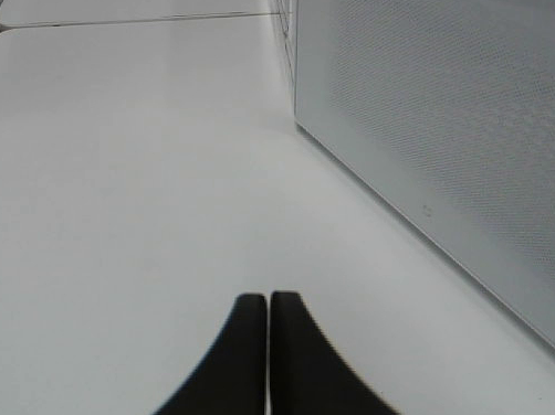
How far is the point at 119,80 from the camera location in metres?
0.615

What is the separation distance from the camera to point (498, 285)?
1.306ft

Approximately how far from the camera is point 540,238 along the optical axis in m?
0.341

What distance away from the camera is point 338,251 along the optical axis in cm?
45.0

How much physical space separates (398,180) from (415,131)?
58mm

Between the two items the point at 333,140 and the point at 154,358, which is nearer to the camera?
the point at 154,358

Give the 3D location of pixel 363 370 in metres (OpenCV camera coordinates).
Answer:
(0.059, 0.112, 0.383)

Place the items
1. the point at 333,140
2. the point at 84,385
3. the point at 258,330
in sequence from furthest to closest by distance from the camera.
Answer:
the point at 333,140, the point at 84,385, the point at 258,330

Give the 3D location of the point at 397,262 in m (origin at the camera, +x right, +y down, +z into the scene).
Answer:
(0.096, 0.044, 0.442)

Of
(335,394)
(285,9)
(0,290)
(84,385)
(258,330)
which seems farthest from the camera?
(285,9)

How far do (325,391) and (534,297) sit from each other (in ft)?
1.095

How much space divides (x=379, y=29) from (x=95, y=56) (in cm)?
39.2

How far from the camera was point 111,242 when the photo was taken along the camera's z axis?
46.1 centimetres

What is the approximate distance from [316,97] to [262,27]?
229 mm

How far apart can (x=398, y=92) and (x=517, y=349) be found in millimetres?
200

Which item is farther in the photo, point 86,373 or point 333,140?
point 333,140

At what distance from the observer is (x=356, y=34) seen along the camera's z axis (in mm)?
409

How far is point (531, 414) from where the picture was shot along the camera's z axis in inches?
14.27

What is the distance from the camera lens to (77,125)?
1.849 feet

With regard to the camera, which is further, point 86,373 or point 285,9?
point 285,9

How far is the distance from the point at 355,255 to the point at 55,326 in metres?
0.237

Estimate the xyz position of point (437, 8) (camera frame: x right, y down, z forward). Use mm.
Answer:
(97, -121, 331)

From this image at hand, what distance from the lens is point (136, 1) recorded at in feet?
2.405
